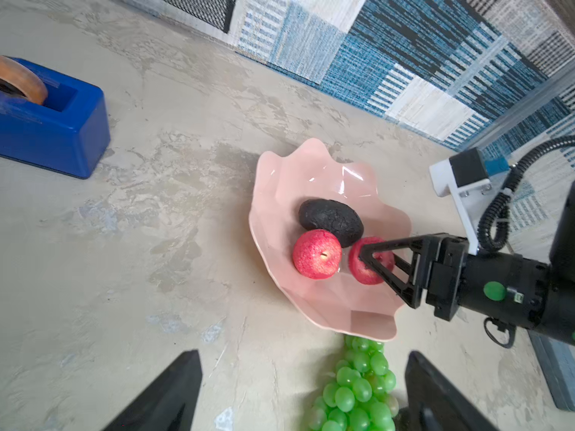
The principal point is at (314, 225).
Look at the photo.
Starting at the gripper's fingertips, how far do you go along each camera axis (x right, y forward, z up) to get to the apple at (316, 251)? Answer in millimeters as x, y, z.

(17, 194, 19)

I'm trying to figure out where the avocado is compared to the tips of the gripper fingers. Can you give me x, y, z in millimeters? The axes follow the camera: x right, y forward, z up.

(32, 229, 58)

